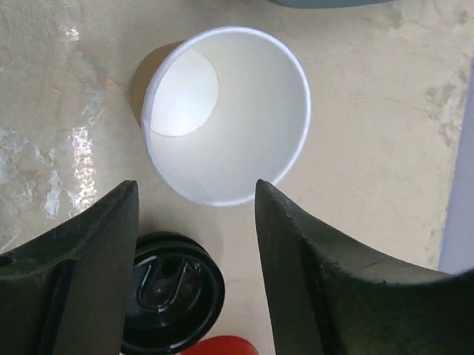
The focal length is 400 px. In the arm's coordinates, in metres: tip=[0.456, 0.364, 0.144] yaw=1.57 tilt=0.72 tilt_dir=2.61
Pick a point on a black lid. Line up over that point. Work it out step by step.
Black lid: at (177, 292)
Where the gripper would land: (161, 157)
Gap right in the image ≈ 0.032 m
Gap up in the image ≈ -0.133 m
Image right, in the arm's axes = (cos(yaw), sin(yaw)) = (cos(1.57), sin(1.57)) = (0.001, 1.000)
Image up, in the arm's axes = (-sin(yaw), cos(yaw)) = (-1.000, 0.001)
Move = gap right × image right + gap up × image up = 0.032 × (0.001, 1.000) + (-0.133) × (-1.000, 0.001) = (0.133, 0.032) m
Goal = tip + move = (0.456, 0.364) + (0.133, 0.032) = (0.589, 0.396) m
Length of the move = √(0.133² + 0.032²) = 0.137 m
Lined up before moving (within 0.02 m)? 0.137 ≥ 0.02, so no
